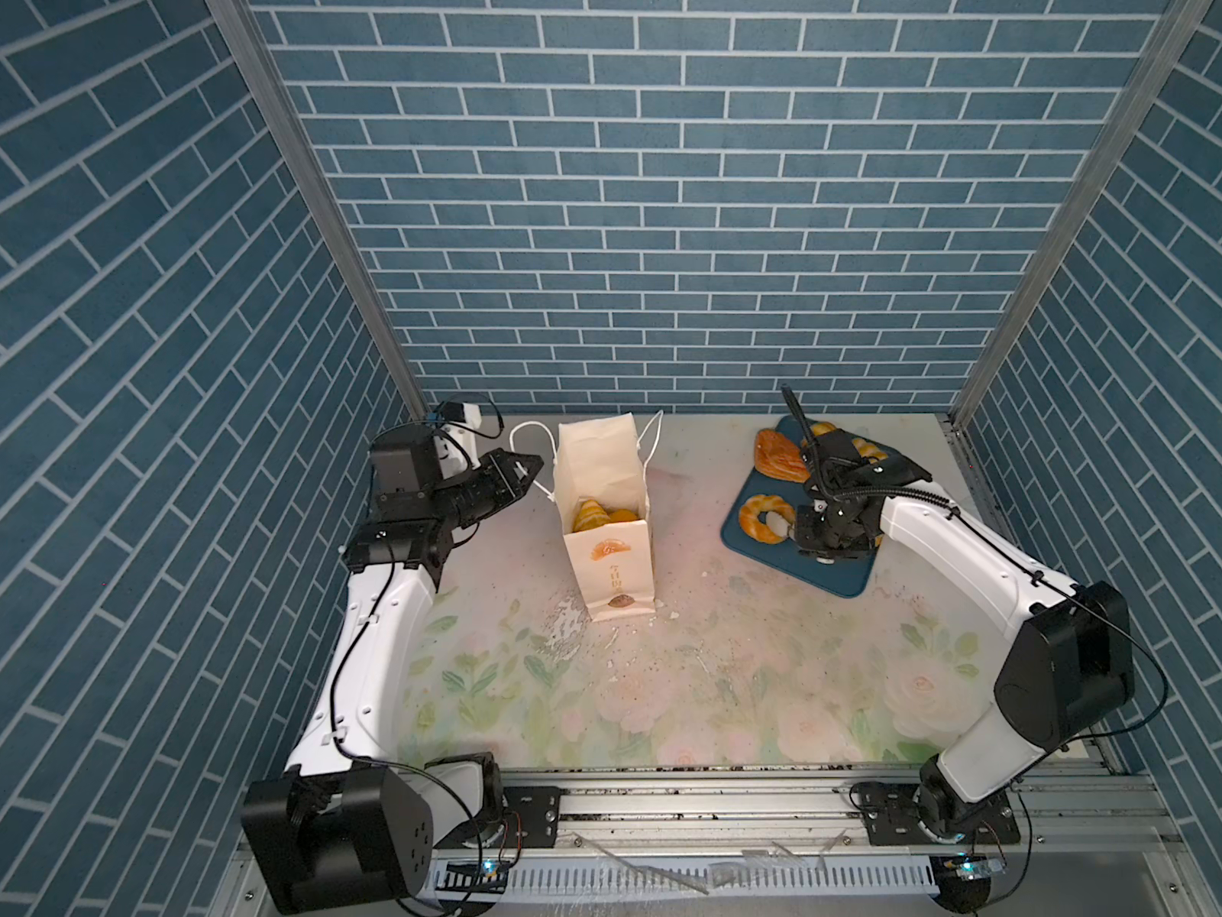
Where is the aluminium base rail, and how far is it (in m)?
(574, 844), 0.735 m
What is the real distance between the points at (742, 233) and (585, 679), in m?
0.780
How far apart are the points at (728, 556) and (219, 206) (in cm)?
89.4
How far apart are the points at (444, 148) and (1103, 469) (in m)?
1.126
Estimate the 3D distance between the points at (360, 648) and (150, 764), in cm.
38.5
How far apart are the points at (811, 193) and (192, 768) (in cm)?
115.1
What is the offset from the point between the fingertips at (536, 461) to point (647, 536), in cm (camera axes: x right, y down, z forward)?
15.2, 10.2, -0.6
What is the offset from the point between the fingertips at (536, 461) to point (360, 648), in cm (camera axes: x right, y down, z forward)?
-6.9, 15.6, -31.3
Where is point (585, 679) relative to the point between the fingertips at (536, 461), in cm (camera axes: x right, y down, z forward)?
5.1, 34.0, 10.8
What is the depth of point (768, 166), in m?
0.872
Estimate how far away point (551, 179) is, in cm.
89.4
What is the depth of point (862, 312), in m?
1.085
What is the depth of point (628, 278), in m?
1.027
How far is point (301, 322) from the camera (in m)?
0.872
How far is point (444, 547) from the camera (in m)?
0.574
